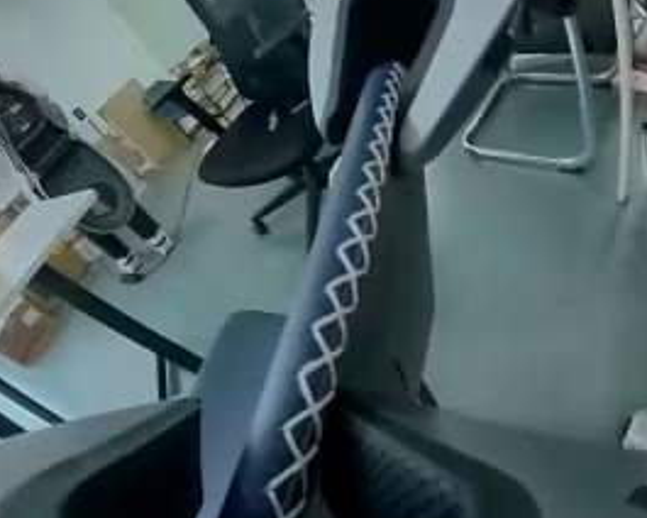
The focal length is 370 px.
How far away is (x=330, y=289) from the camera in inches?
4.34

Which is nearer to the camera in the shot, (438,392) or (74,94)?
(438,392)

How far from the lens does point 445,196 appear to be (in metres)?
1.287

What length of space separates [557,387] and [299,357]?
90.7 cm

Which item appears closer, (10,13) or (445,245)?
(445,245)

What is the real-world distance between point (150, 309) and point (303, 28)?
1.480 metres

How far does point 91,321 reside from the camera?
1.949m

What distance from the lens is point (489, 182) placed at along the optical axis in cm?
123.2

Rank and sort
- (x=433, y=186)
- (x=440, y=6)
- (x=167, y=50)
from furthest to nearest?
(x=167, y=50) → (x=433, y=186) → (x=440, y=6)

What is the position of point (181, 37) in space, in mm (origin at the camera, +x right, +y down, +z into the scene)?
(-1723, -2805, 3913)

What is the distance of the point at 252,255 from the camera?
1.640m

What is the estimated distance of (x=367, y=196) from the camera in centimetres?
11.4

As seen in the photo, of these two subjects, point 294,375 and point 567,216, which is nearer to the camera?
point 294,375

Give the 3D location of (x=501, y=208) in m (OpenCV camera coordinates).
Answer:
(0.572, -0.151, 1.140)

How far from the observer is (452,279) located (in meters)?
1.075

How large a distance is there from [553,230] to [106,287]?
2345 mm

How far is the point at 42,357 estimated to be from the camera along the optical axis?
192.9 centimetres

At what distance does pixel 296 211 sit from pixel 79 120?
2648mm

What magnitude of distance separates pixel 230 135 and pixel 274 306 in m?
0.697

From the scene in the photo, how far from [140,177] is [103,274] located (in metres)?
1.369

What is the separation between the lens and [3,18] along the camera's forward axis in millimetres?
2147

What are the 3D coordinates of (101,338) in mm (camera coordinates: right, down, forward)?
(-1206, 464, 1783)

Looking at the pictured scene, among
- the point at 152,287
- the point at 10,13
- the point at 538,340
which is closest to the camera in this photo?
the point at 538,340
